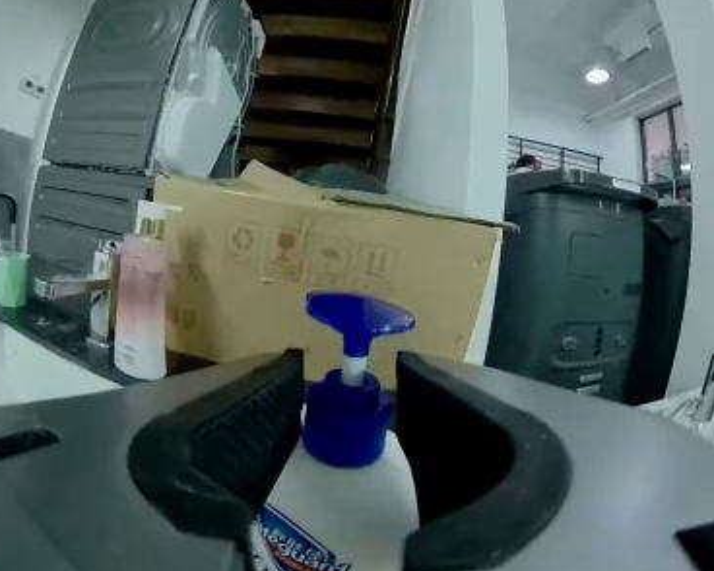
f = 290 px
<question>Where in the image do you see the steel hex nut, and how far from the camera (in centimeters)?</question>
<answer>I don't see the steel hex nut anywhere in the frame.</answer>
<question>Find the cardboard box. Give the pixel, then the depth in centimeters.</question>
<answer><344, 274>, 39.2 centimetres</answer>
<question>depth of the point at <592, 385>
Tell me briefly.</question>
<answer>The camera is 78.3 centimetres from the point at <592, 385>.</answer>
